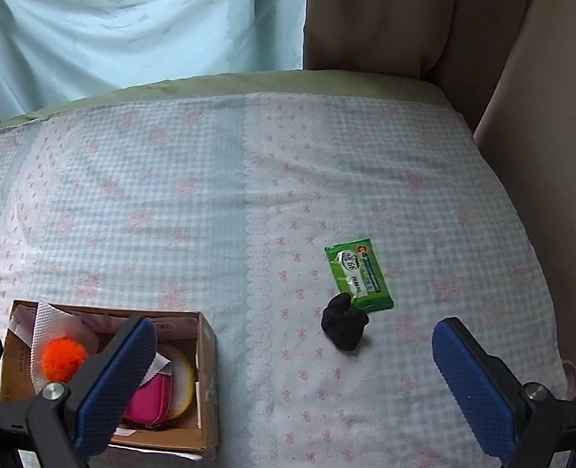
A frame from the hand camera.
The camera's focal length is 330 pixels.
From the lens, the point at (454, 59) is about 733 millimeters away.
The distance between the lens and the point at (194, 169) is 618 millimeters.
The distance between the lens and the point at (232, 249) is 534 millimeters.
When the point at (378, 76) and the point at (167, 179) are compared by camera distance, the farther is the point at (378, 76).
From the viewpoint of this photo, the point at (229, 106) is 707 millimeters away.
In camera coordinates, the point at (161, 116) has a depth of 693 millimeters.
